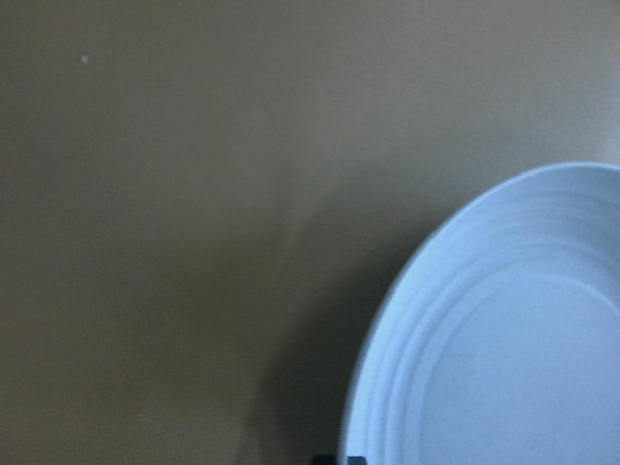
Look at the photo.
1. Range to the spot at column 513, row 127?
About 22.3cm.
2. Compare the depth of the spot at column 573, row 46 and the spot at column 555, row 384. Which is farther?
The spot at column 573, row 46.
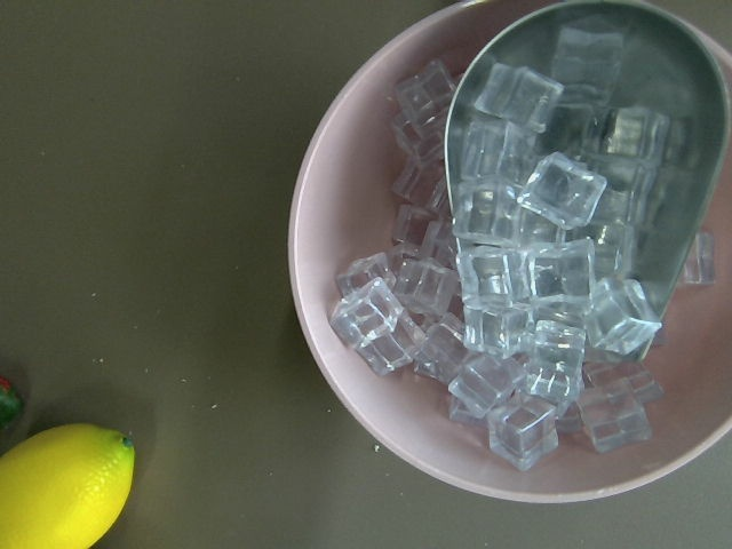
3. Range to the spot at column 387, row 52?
About 20.4cm.
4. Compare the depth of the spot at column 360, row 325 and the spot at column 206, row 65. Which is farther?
The spot at column 206, row 65.
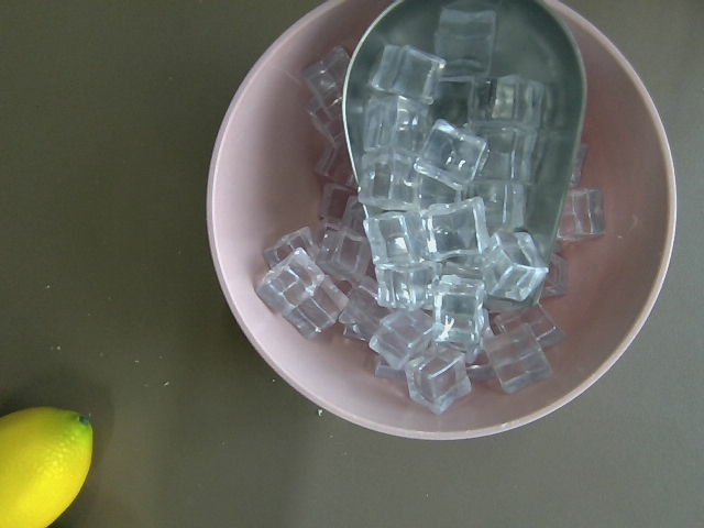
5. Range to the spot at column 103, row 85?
About 32.2cm.
